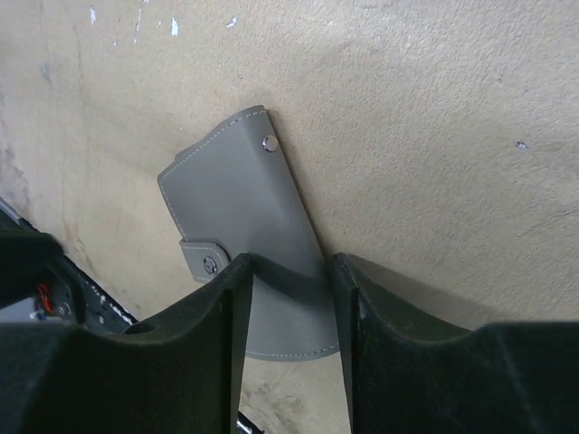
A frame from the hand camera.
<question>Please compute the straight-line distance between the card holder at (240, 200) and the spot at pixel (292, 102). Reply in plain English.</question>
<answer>Looks like 1.8 inches.</answer>
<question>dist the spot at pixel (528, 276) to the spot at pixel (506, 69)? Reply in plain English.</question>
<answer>Roughly 2.5 inches in a straight line.</answer>
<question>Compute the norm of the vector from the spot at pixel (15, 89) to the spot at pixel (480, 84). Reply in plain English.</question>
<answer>My estimate is 13.9 inches.</answer>
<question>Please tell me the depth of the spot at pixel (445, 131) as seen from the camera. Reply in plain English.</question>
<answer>Depth: 4.4 inches.</answer>
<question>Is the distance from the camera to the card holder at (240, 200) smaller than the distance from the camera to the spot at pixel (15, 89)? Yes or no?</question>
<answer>Yes</answer>
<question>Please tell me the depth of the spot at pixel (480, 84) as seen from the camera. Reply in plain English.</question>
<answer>4.0 inches or so.</answer>
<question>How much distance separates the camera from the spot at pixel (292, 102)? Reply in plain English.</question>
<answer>Around 5.5 inches.</answer>
